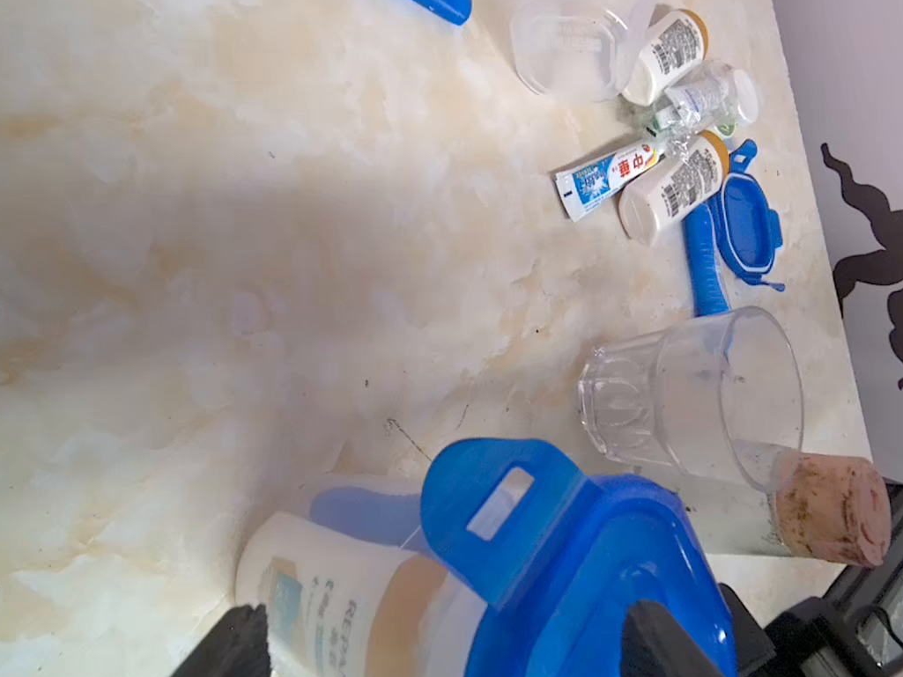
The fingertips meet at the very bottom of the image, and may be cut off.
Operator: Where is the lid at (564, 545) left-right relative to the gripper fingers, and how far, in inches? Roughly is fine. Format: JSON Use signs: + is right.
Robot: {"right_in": 1}
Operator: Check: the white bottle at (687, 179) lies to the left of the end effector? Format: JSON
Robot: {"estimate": false}
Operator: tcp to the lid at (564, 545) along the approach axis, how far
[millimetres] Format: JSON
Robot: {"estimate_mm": 19}
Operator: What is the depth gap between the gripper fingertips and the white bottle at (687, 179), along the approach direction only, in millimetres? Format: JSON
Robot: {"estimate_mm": 331}
